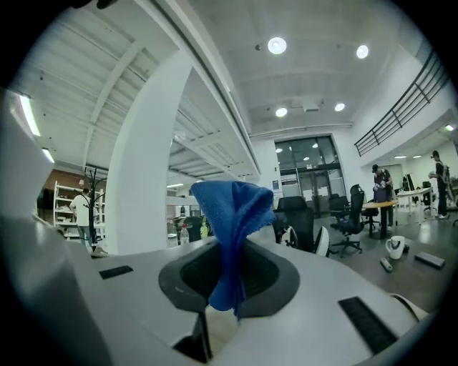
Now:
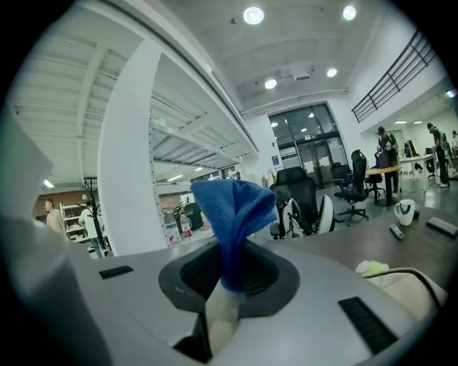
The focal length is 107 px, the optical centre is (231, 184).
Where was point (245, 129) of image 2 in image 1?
[252, 150]
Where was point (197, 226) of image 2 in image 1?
[195, 239]
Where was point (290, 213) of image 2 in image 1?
[287, 240]
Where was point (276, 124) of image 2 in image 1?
[281, 150]
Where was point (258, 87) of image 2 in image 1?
[269, 113]
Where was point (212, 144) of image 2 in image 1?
[217, 160]
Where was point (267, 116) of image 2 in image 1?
[273, 142]
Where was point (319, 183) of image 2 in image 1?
[316, 212]
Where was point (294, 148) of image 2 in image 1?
[295, 175]
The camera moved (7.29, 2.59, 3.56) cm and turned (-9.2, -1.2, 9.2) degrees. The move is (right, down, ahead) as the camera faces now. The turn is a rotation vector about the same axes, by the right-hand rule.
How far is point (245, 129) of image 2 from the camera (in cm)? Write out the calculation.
Same point in image 1: (252, 150)
Lens distortion: small
Corrected for the turn = (252, 150) rotated by (9.2, 1.2, -9.2) degrees = (248, 126)
Shift in x = 248 - 245 = 3 px, too small to triangulate
Estimated depth ≈ 292.7 cm
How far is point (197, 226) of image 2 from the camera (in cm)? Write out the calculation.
Same point in image 1: (195, 239)
Lens distortion: too large to triangulate
Estimated depth ≈ 98.8 cm
